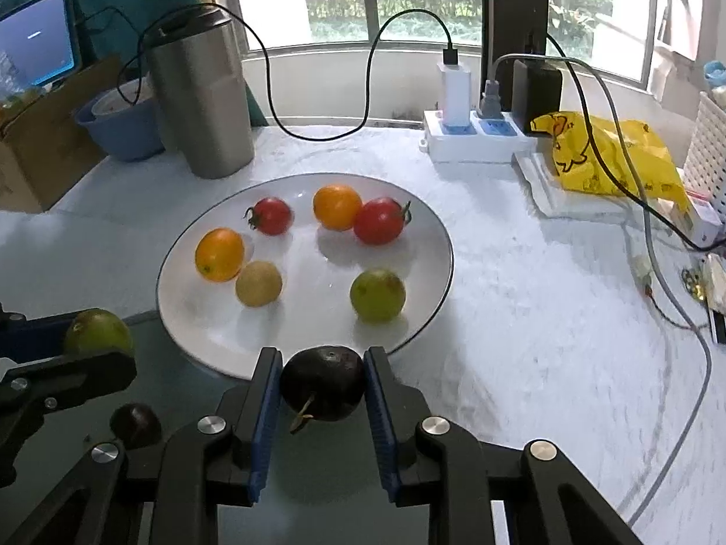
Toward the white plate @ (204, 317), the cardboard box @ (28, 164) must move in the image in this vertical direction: down.
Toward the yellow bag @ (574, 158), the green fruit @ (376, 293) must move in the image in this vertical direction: up.
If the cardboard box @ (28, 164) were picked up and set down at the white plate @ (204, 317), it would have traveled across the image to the right.
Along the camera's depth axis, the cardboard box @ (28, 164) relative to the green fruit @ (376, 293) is farther.
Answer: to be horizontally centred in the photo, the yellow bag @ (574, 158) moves left.
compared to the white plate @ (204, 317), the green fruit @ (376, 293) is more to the right in this shot.
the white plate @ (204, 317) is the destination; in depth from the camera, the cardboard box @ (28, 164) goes closer
